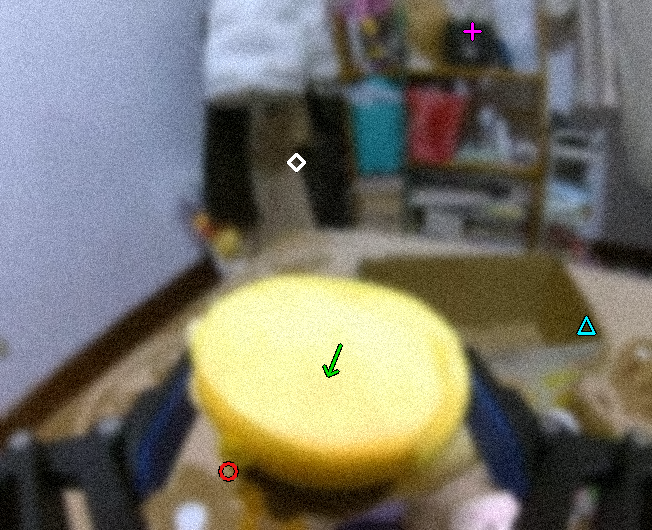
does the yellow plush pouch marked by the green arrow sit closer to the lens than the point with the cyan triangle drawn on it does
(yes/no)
yes

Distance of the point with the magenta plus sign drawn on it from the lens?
87.2 centimetres

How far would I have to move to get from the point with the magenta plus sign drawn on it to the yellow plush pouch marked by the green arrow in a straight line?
119.7 centimetres

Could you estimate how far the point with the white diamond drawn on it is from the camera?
123.4 centimetres

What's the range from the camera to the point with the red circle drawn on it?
29.7 centimetres

